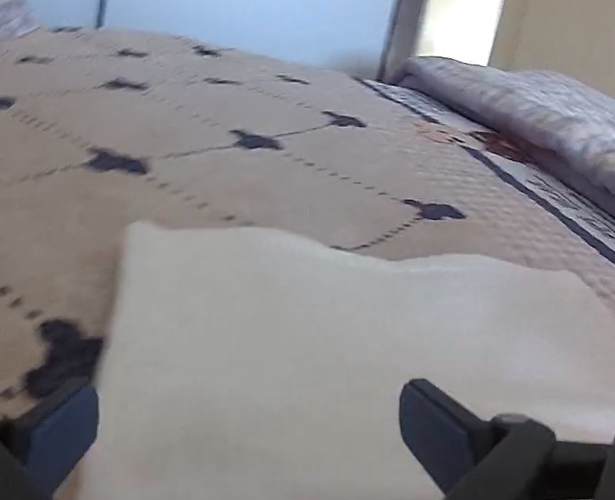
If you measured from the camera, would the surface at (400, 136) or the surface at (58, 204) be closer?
Pretty sure it's the surface at (58, 204).
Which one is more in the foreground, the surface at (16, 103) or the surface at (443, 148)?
The surface at (16, 103) is closest.
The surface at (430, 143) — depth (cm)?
About 82.5 centimeters from the camera.
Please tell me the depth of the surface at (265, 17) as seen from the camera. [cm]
I'd say 162.3 centimeters.
